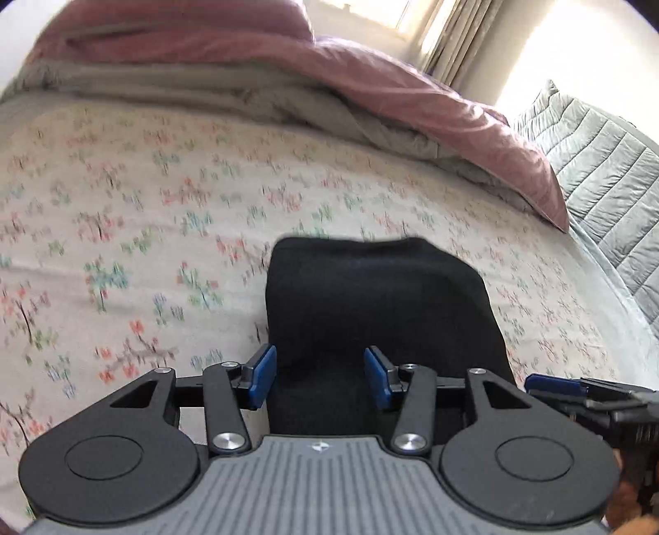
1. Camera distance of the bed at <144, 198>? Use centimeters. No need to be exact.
About 29cm
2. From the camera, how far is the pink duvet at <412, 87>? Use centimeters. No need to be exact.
About 57cm
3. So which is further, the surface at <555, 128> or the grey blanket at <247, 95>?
The surface at <555, 128>
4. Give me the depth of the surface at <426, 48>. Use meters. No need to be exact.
About 1.64m
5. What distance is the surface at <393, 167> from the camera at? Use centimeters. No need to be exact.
About 57cm
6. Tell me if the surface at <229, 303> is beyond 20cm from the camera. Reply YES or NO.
YES
